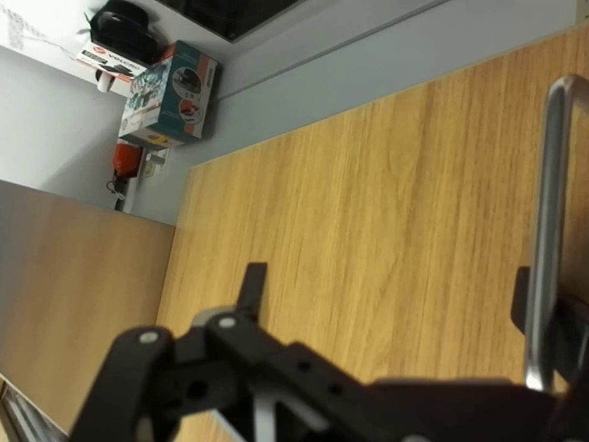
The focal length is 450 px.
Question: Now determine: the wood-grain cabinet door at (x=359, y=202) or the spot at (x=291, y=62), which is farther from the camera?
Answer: the spot at (x=291, y=62)

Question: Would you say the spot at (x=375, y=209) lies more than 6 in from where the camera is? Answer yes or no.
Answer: yes

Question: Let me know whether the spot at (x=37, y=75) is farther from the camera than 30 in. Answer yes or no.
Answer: yes

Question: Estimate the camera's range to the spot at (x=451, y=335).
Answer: 8.4 in

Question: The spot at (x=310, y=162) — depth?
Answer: 12.9 in

